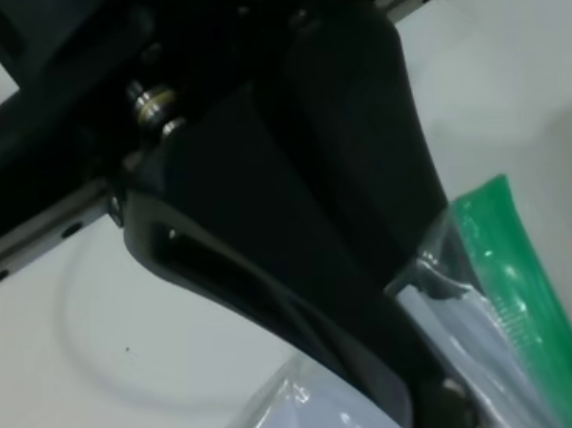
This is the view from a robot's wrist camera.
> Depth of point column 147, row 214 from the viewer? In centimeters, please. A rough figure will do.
It's 16 cm away.
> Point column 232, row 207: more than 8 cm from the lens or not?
yes
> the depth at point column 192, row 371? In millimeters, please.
I'd say 290 mm.
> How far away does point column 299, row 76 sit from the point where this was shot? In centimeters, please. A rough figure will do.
Around 16 cm.
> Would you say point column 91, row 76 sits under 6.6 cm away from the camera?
no
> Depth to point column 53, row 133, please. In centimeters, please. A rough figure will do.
About 16 cm from the camera.
